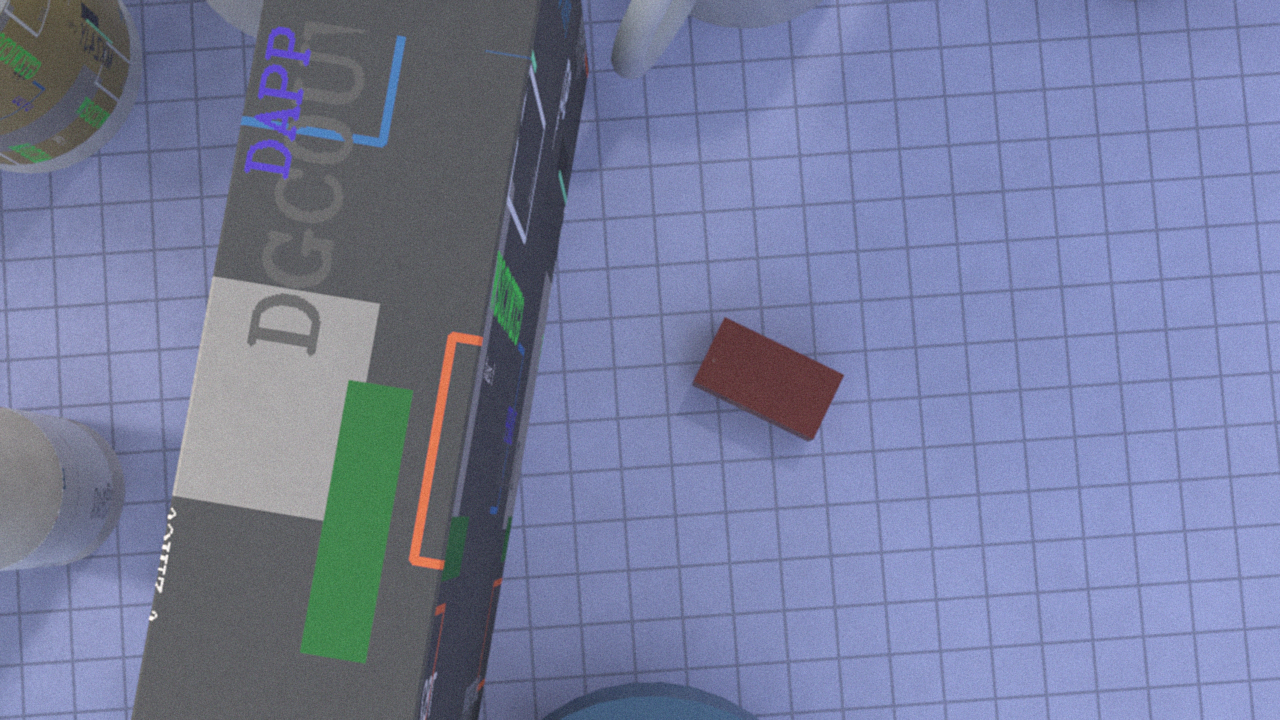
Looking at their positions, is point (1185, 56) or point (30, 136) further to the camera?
point (1185, 56)

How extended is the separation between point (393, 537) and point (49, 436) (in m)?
0.179

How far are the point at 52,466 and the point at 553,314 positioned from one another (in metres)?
0.160

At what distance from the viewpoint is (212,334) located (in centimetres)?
40.7

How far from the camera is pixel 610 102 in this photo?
612mm

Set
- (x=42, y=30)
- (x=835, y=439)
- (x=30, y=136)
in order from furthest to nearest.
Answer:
(x=835, y=439), (x=30, y=136), (x=42, y=30)

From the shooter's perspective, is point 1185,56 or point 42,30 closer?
point 42,30

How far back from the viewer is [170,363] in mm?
605

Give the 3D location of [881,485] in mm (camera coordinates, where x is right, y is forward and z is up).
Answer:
(75, 602, -39)

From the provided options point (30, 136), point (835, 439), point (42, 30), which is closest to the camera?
point (42, 30)

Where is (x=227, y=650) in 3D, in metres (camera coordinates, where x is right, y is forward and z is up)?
(-0.086, 0.402, -0.060)

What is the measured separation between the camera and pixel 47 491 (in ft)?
1.721

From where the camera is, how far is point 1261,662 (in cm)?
59.8

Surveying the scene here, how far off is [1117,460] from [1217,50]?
134mm

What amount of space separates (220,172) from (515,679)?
0.602ft

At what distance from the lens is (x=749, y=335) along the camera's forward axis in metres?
0.586

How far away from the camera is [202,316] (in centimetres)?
60.6

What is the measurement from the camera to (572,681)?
597 mm

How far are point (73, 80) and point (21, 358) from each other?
0.099 meters

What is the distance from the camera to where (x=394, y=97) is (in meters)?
0.412

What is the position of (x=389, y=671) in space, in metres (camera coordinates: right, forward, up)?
(-0.052, 0.402, -0.065)

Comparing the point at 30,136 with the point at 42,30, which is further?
the point at 30,136

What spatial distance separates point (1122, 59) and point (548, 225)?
0.652 ft
